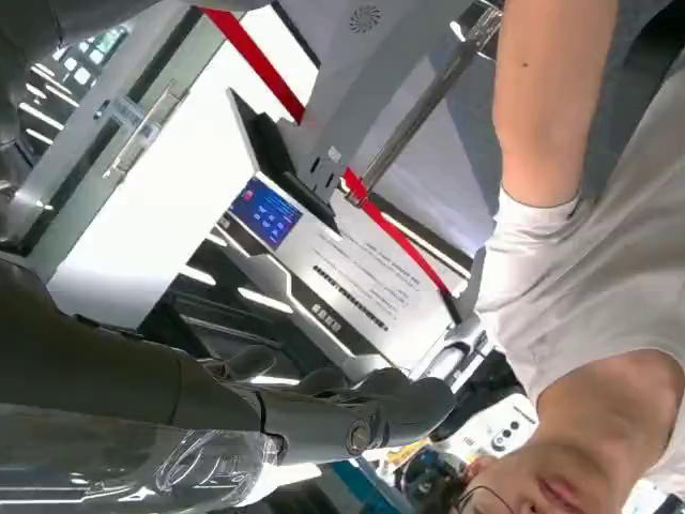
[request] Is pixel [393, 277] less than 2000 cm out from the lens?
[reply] Yes.
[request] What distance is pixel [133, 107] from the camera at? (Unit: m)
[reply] 3.248 m.
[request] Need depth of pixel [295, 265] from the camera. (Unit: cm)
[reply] 822.9 cm.
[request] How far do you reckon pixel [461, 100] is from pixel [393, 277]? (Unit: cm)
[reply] 504.6 cm.
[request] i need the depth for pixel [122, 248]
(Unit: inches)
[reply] 132.6 in.
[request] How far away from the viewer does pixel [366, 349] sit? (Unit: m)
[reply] 7.535 m.
